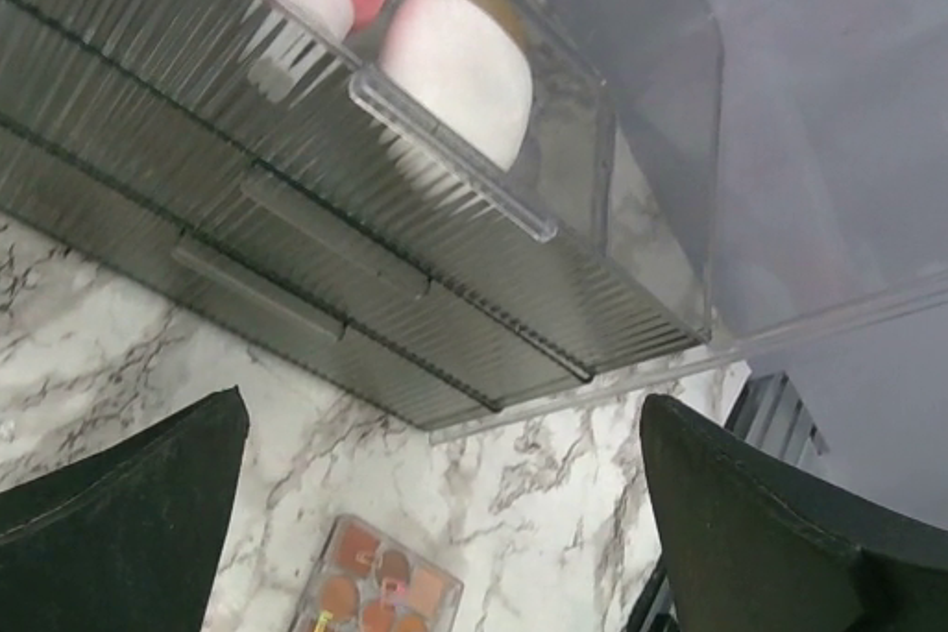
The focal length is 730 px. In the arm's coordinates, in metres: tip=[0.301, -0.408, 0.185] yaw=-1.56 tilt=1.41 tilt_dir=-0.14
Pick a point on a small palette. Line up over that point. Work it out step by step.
Small palette: pixel (370, 629)
Where the gripper would land: (141, 530)
Offset right in the image ~ 0.097 m
Offset up in the image ~ -0.028 m
Image right, in the arm's axes = (cos(yaw), sin(yaw)) = (cos(-1.56), sin(-1.56)) = (0.011, -1.000)
Image up, in the arm's axes = (-sin(yaw), cos(yaw)) = (1.000, 0.011)
Move = offset right * image right + offset up * image up = 0.097 * (0.011, -1.000) + (-0.028) * (1.000, 0.011) = (-0.027, -0.097) m
New position = tip + move = (0.301, -0.408) + (-0.027, -0.097) = (0.274, -0.505) m
Length of the move = sqrt((-0.027)**2 + (-0.097)**2) = 0.101 m
Lined up before the move (within 0.02 m)? 0.101 >= 0.02, so no
